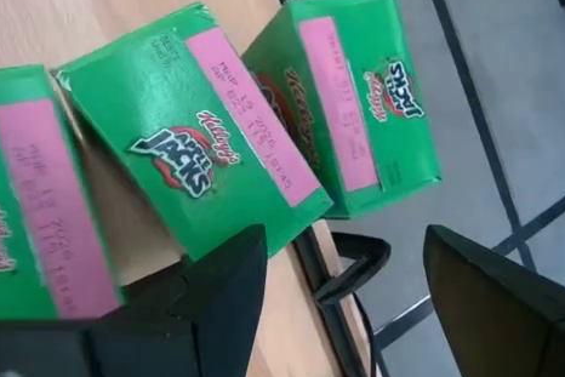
What is the depth gap between the gripper fingertips and the green cereal box @ (327,56), along the approach direction only? (in inches) Number only. 1.2
For the fingers to point straight at the green cereal box @ (327,56), how much horizontal and vertical travel is needed? (in inches) Number only. Count left and up as positive. +0.2, +1.9
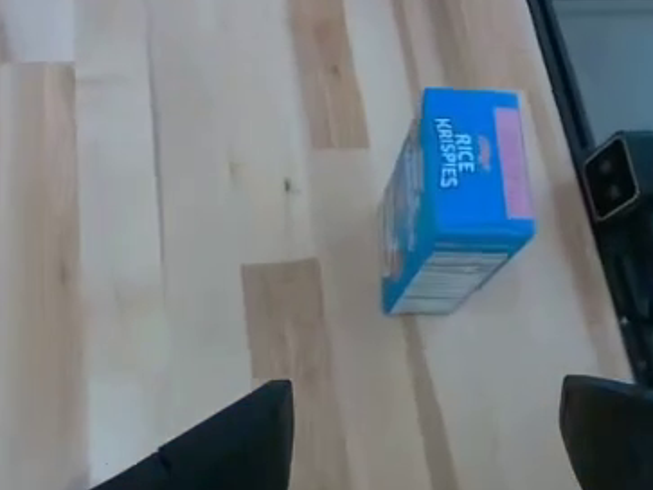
What is the depth gap between the gripper fingertips and the blue cereal box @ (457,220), along the approach direction only? (in inches) Number only. 5.5
For the fingers to point straight at the blue cereal box, how much horizontal and vertical travel is needed? (in inches) Number only. Count left and up as positive. -1.0, +0.2
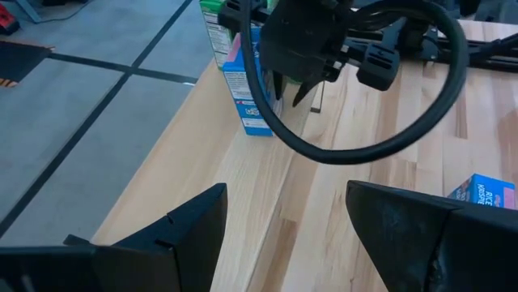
What is the depth gap between the gripper fingertips and the box @ (484,191), along the approach direction only? (in inches) Number only. 7.6
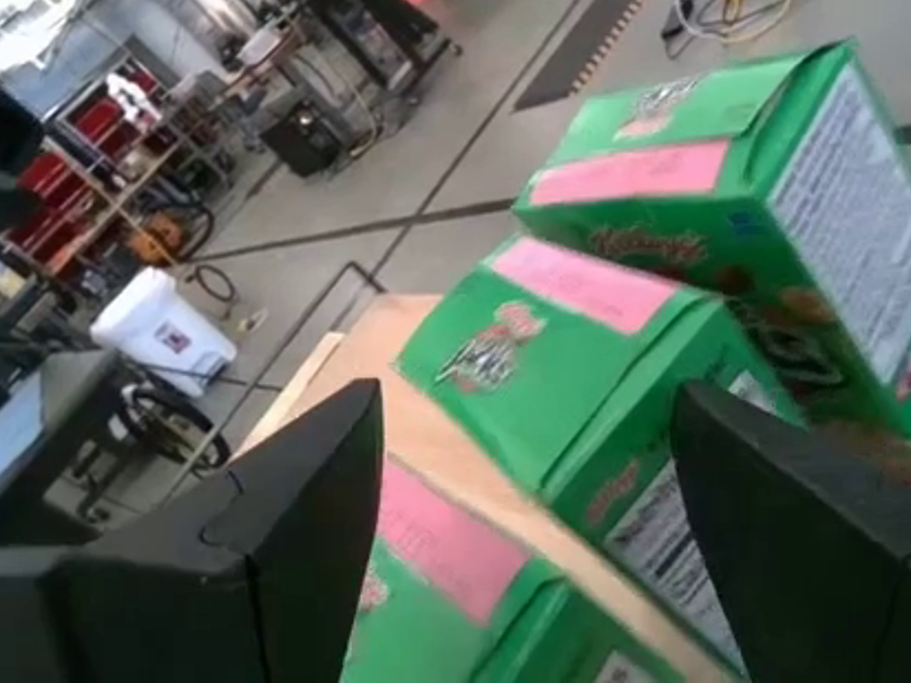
What is the depth gap between the gripper fingertips and the green cereal box @ (726,177), along the approach direction only? (in inches) Number only. 1.3
